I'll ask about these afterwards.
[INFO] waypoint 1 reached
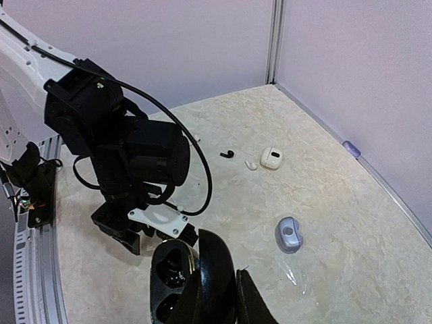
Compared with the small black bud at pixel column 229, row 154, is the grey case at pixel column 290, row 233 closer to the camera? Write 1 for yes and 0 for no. 1
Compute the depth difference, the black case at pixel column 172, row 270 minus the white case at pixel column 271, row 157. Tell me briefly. Approximately -38 cm.
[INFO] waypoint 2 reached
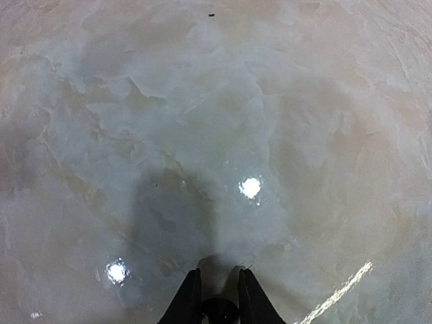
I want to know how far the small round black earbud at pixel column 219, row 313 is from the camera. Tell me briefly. Somewhere near 9 cm.
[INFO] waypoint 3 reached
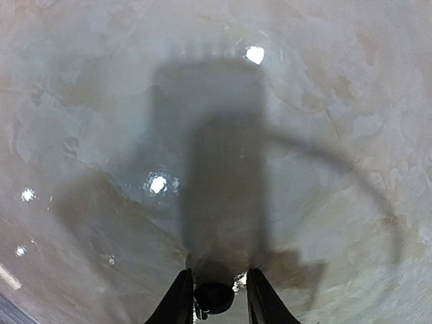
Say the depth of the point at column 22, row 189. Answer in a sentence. It's 9 cm away.
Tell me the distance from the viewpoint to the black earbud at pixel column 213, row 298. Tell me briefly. Roughly 9 cm from the viewpoint.
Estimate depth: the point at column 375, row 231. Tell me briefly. 8 cm or so.
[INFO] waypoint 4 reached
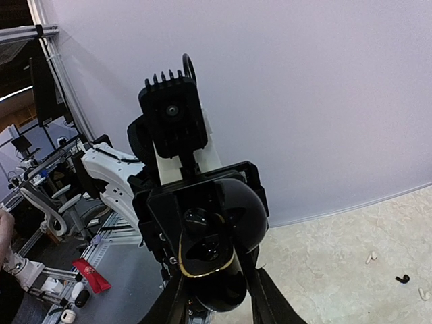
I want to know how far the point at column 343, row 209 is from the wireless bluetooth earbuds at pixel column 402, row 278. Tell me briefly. Approximately 26 cm.
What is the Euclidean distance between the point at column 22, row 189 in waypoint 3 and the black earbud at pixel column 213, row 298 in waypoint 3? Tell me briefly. About 11 cm.
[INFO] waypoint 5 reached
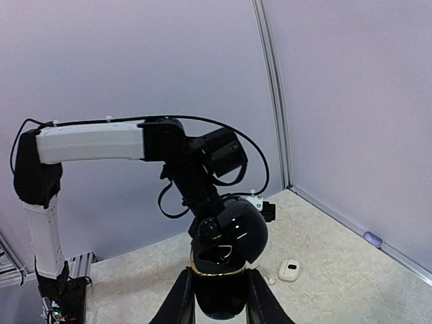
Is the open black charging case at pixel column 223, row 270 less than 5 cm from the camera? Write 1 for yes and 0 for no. 0
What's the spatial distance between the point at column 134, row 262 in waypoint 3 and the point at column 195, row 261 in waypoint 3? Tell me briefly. About 3 cm.
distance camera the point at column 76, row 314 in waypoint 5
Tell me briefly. 40 cm or so.
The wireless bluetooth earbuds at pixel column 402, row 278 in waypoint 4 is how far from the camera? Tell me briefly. 31 cm, roughly.
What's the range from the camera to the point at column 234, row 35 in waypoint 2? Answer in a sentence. It's 12 cm away.
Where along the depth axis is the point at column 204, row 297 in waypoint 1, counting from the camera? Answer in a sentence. The depth is 7 cm.
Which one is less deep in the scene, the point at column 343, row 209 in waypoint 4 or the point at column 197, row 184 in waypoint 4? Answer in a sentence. Pretty sure it's the point at column 197, row 184 in waypoint 4.
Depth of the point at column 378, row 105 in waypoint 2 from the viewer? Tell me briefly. 11 cm or so.
